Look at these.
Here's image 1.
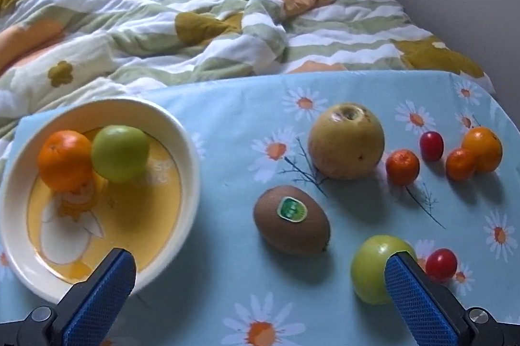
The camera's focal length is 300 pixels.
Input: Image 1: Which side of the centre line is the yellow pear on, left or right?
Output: right
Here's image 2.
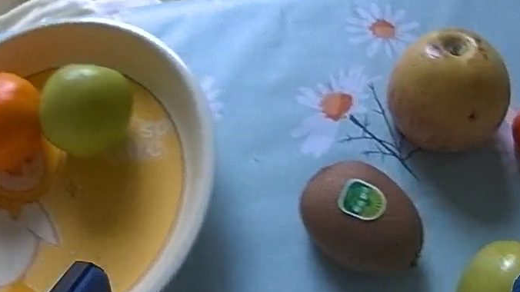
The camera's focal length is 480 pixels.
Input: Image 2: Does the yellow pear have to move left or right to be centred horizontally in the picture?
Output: left
